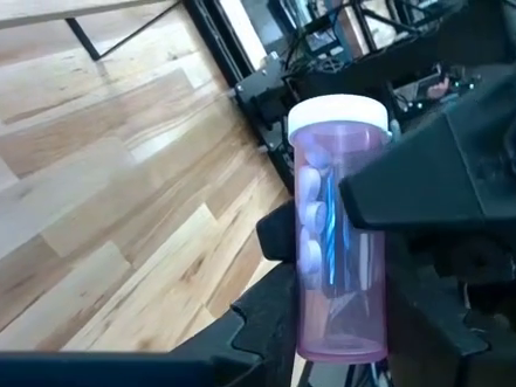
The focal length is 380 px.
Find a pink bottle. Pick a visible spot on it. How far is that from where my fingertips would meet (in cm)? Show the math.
Where the fingertips would meet: pixel (344, 279), depth: about 11.0 cm
Pink bottle: pixel (341, 235), depth: about 9.6 cm
Forward = object depth - fingertip depth = 9.6 - 11.0 = -1.4 cm
Right of the fingertips: about -0.2 cm
Down from the fingertips: about -1.3 cm
Distance = sqrt(forward^2 + right^2 + down^2) = sqrt((-1.4)^2 + (-0.2)^2 + (-1.3)^2) = 1.9 cm
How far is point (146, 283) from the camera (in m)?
0.411
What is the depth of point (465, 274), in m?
0.127
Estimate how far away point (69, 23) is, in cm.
40.7
